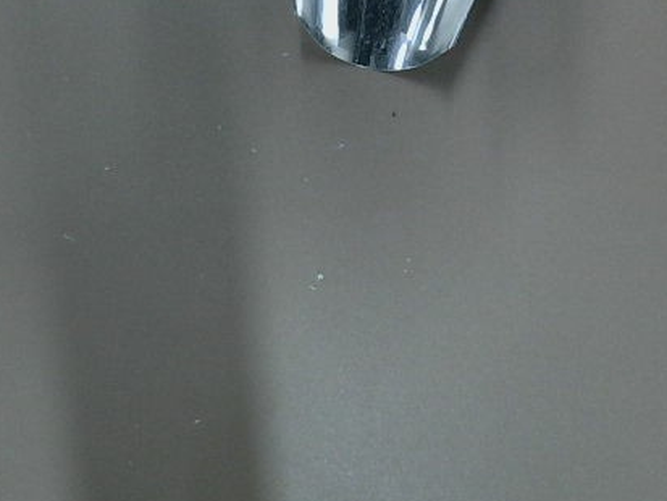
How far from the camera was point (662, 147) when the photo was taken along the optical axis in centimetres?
33.0

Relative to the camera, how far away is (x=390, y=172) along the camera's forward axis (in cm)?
33.5

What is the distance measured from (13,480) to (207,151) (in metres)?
0.178

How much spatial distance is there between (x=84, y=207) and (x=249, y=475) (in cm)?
14.5

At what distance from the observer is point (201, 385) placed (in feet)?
1.144

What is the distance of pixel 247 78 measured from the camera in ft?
1.090

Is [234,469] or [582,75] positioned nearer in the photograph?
[582,75]

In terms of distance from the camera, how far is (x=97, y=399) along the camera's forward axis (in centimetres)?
35.1

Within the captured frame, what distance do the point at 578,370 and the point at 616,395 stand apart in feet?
0.067

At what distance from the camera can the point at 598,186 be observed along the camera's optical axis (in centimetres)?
33.3

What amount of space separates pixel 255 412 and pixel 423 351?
0.082m

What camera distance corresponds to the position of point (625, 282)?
13.27 inches

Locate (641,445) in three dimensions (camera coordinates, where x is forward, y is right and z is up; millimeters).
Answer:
(345, 142, -90)

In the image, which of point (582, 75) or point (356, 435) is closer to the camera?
point (582, 75)

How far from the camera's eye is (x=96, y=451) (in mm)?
354

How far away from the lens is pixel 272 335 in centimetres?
34.5

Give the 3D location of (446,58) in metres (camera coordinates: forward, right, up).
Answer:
(0.328, 0.050, 0.085)

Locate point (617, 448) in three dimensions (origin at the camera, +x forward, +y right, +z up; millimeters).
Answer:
(346, 131, -91)

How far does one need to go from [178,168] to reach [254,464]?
14.1 cm

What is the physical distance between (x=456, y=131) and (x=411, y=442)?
14.4cm
